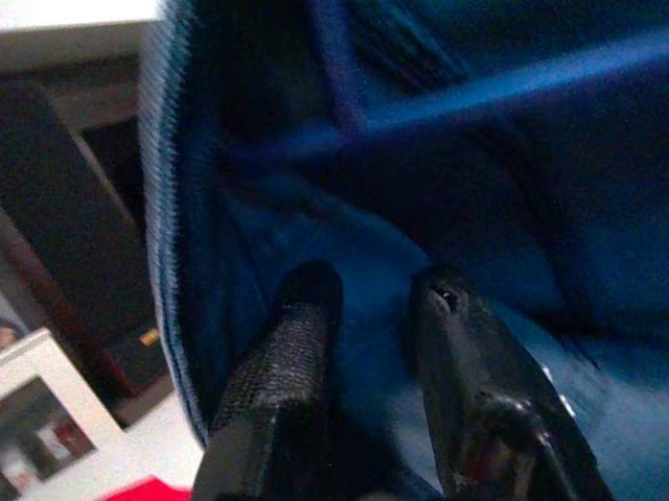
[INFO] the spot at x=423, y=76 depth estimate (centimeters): 8.7
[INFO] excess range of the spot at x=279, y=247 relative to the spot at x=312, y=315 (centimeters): 3.6
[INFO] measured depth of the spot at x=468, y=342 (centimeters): 6.6
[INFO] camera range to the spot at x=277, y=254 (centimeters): 10.7
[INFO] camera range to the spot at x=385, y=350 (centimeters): 11.6
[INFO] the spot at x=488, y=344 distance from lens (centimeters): 6.5
